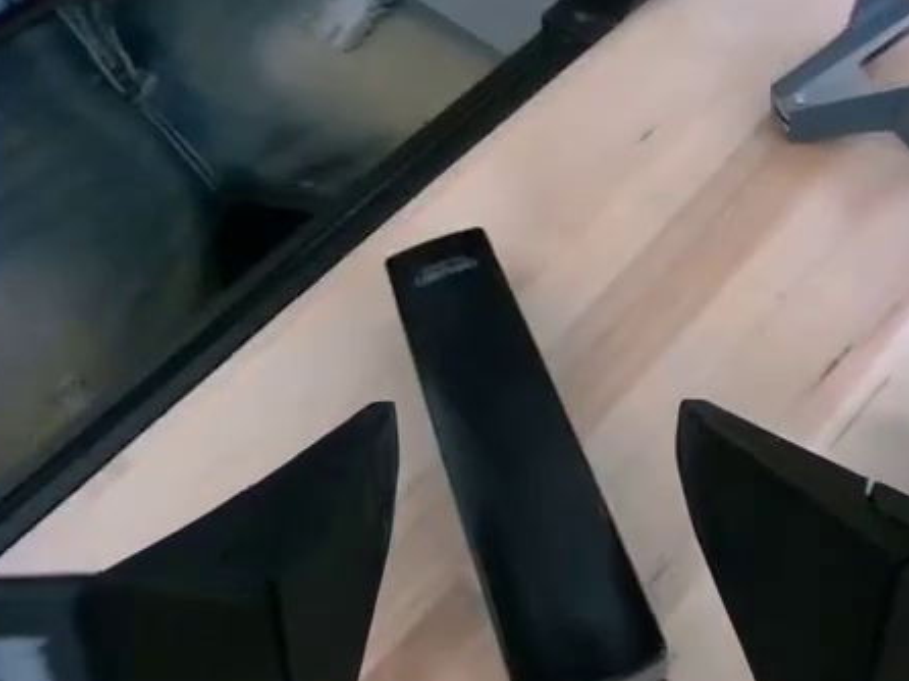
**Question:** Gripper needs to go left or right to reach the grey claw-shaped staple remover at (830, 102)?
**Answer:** right

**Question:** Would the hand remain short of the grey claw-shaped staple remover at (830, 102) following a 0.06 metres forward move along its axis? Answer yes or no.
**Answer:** yes

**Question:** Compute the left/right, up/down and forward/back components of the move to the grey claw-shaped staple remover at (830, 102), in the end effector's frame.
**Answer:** 0.093 metres right, then 0.048 metres up, then 0.116 metres forward

